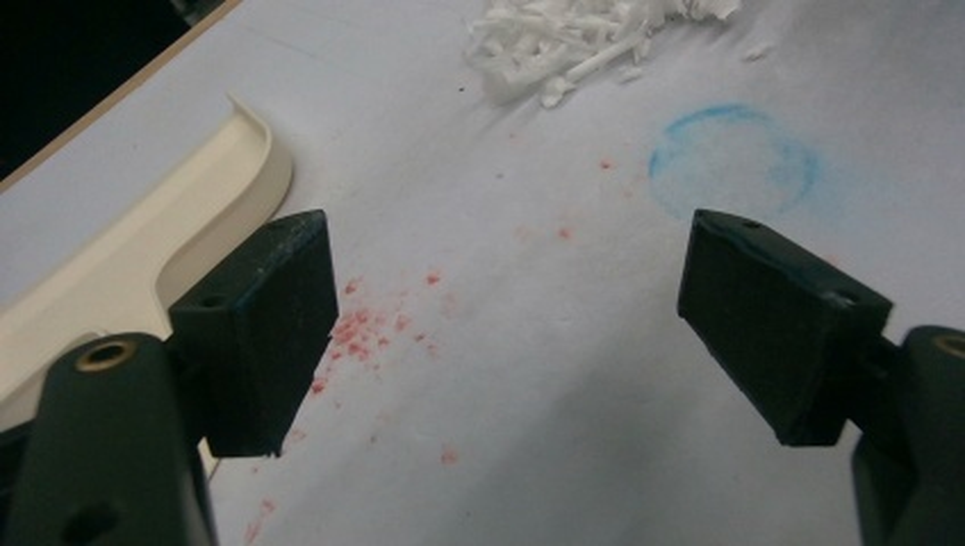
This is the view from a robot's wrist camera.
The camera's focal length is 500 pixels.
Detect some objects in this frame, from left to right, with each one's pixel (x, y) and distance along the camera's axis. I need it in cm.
cream plastic dustpan: [126, 278]; 23.0 cm
white shredded plastic pile: [520, 46]; 21.4 cm

